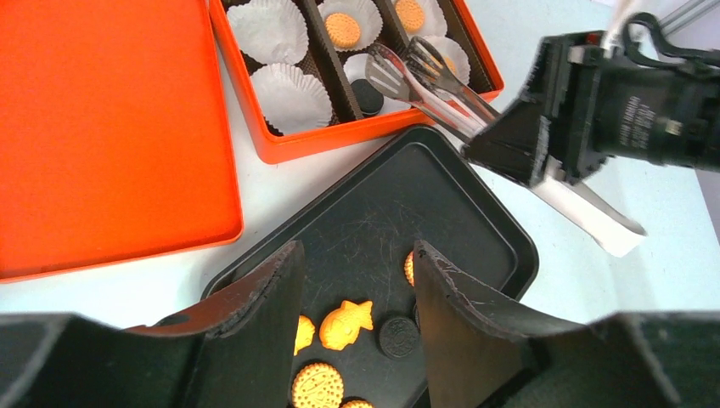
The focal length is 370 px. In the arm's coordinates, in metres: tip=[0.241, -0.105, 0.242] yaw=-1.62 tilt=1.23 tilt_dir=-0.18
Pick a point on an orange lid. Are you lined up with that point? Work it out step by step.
Orange lid: pixel (118, 184)
Spot straight below the gripper: (278, 296)
Offset right in the image ≈ -0.154 m
Offset up in the image ≈ 0.096 m
Image right, in the arm's axes = (cos(yaw), sin(yaw)) = (cos(-1.62), sin(-1.62)) = (-0.049, -0.999)
Image up, in the arm's axes = (-sin(yaw), cos(yaw)) = (0.999, -0.049)
Move = offset right * image right + offset up * image up = -0.154 * (-0.049, -0.999) + 0.096 * (0.999, -0.049) = (0.103, 0.149) m
New position = tip + move = (0.241, -0.105) + (0.103, 0.149) = (0.344, 0.044) m
Length of the move = sqrt(0.103^2 + 0.149^2) = 0.181 m
Lined up (within 0.02 m)? 0.181 >= 0.02, so no
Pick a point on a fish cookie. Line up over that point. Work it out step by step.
Fish cookie: pixel (351, 318)
Spot straight below the gripper: (278, 296)
Offset right in the image ≈ 0.070 m
Offset up in the image ≈ -0.022 m
Image right, in the arm's axes = (cos(yaw), sin(yaw)) = (cos(-1.62), sin(-1.62)) = (-0.049, -0.999)
Image up, in the arm's axes = (-sin(yaw), cos(yaw)) = (0.999, -0.049)
Move = offset right * image right + offset up * image up = 0.070 * (-0.049, -0.999) + (-0.022) * (0.999, -0.049) = (-0.025, -0.069) m
New position = tip + move = (0.241, -0.105) + (-0.025, -0.069) = (0.216, -0.174) m
Length of the move = sqrt((-0.025)^2 + (-0.069)^2) = 0.073 m
Lined up before the move (within 0.02 m)? 0.073 >= 0.02, so no
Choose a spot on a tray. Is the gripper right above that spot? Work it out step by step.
Tray: pixel (413, 195)
Spot straight below the gripper: (278, 296)
Offset right in the image ≈ 0.153 m
Offset up in the image ≈ 0.122 m
Image right, in the arm's axes = (cos(yaw), sin(yaw)) = (cos(-1.62), sin(-1.62)) = (-0.049, -0.999)
Image up, in the arm's axes = (-sin(yaw), cos(yaw)) = (0.999, -0.049)
Move = offset right * image right + offset up * image up = 0.153 * (-0.049, -0.999) + 0.122 * (0.999, -0.049) = (0.114, -0.159) m
New position = tip + move = (0.241, -0.105) + (0.114, -0.159) = (0.355, -0.264) m
Length of the move = sqrt(0.114^2 + (-0.159)^2) = 0.196 m
Lined up (within 0.02 m)? 0.196 >= 0.02, so no
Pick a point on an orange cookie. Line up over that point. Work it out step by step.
Orange cookie: pixel (340, 25)
Spot straight below the gripper: (278, 296)
Offset right in the image ≈ 0.051 m
Offset up in the image ≈ 0.330 m
Image right, in the arm's axes = (cos(yaw), sin(yaw)) = (cos(-1.62), sin(-1.62)) = (-0.049, -0.999)
Image up, in the arm's axes = (-sin(yaw), cos(yaw)) = (0.999, -0.049)
Move = offset right * image right + offset up * image up = 0.051 * (-0.049, -0.999) + 0.330 * (0.999, -0.049) = (0.327, -0.067) m
New position = tip + move = (0.241, -0.105) + (0.327, -0.067) = (0.568, -0.172) m
Length of the move = sqrt(0.327^2 + (-0.067)^2) = 0.334 m
Lined up before the move (within 0.02 m)? 0.334 >= 0.02, so no
